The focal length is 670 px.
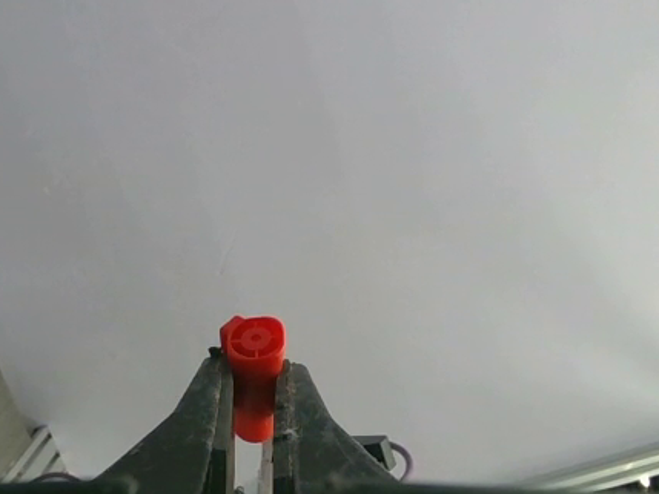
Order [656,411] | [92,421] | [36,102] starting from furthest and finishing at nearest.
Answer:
[656,411]
[92,421]
[36,102]

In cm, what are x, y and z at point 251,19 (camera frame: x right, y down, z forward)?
(-9.5, -27.1, 80.3)

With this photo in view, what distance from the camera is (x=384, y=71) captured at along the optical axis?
2.702ft

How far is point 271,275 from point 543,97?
1.297 feet

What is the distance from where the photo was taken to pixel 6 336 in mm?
833

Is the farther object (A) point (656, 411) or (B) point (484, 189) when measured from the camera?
(A) point (656, 411)

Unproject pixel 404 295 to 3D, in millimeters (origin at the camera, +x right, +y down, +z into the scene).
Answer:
(95, 63, 869)

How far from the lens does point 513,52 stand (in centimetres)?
83.2

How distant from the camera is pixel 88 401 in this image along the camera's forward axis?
861 millimetres

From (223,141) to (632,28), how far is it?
50.4 cm

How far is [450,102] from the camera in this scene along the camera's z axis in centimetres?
83.5

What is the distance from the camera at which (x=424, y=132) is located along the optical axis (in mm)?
838

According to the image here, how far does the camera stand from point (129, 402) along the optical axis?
867 millimetres

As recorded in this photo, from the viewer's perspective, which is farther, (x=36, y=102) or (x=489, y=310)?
(x=489, y=310)

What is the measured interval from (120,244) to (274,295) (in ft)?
0.681

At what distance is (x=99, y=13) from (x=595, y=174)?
637 millimetres

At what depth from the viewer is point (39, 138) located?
2.634 ft

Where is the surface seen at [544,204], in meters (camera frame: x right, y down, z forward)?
(0.265, -0.051, 0.863)

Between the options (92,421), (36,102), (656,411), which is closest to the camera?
(36,102)

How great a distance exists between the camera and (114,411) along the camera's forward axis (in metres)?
0.867

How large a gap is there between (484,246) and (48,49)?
1.944 ft

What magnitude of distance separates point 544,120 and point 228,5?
40.6 centimetres

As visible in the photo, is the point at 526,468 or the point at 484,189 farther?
the point at 526,468
